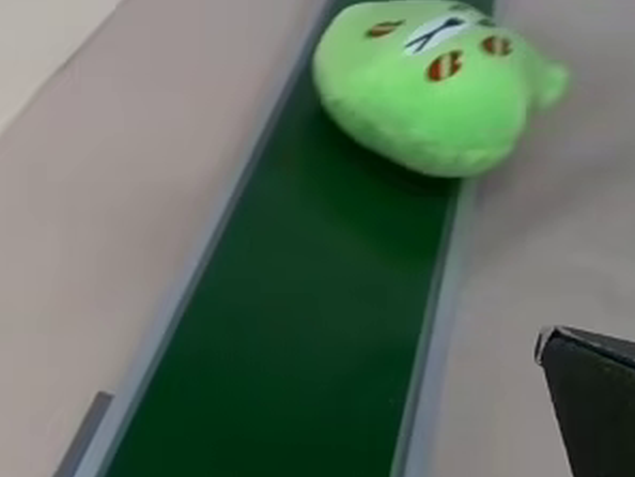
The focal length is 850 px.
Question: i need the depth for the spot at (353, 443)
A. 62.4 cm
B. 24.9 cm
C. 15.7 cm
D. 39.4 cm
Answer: B.

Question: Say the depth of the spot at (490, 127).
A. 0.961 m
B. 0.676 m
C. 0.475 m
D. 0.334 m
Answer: D.

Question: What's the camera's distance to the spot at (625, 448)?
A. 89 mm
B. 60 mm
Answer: A.

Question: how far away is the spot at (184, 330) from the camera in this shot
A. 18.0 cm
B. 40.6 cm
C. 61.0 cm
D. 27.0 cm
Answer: D.

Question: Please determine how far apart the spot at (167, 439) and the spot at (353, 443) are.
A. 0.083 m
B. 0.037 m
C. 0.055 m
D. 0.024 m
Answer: C.

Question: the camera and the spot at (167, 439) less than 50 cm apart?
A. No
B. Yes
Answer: B.

